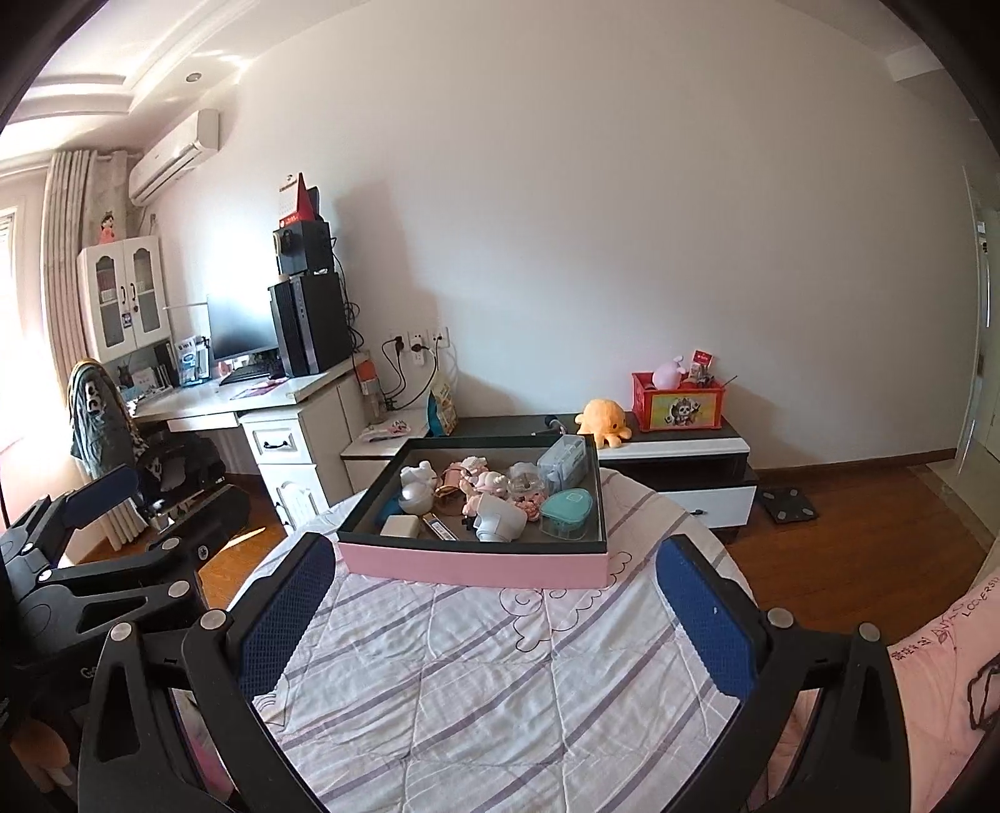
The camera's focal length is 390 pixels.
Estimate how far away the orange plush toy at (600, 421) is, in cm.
132.6
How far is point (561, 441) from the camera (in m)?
0.512
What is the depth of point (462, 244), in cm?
136.5
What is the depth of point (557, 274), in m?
1.358
